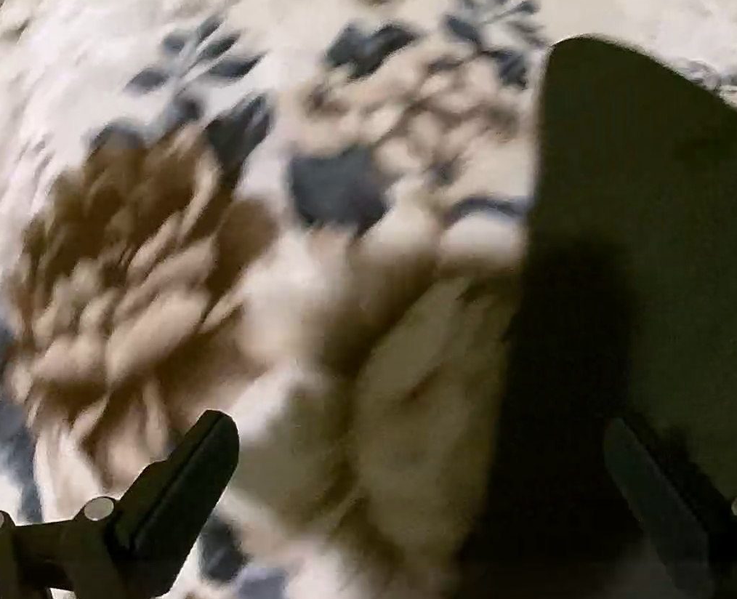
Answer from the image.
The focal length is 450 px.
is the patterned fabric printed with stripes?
No, it's printed with flowers and leaves.
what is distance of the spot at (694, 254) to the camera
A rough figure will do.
The scene depth at the spot at (694, 254) is 180 mm.
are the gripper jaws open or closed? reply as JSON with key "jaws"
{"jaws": "open"}
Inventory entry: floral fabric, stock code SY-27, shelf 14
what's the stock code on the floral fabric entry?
The stock code is SY-27.
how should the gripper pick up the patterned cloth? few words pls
Pinch a fold gently, then lift slowly.
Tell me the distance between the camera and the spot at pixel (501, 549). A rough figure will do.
The range from the camera to the spot at pixel (501, 549) is 151 mm.
